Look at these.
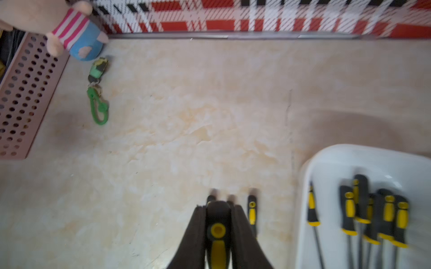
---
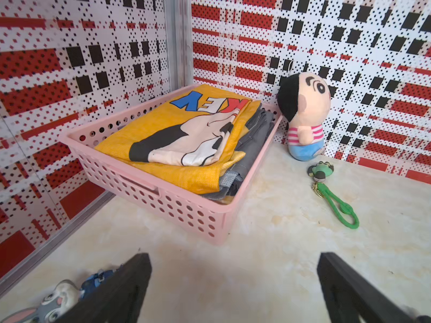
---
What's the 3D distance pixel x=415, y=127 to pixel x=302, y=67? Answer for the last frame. Around 29.0 cm
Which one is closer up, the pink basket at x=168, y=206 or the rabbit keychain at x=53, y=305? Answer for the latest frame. The rabbit keychain
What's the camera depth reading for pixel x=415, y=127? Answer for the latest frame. Around 37.1 cm
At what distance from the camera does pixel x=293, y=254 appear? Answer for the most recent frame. Around 23.7 cm
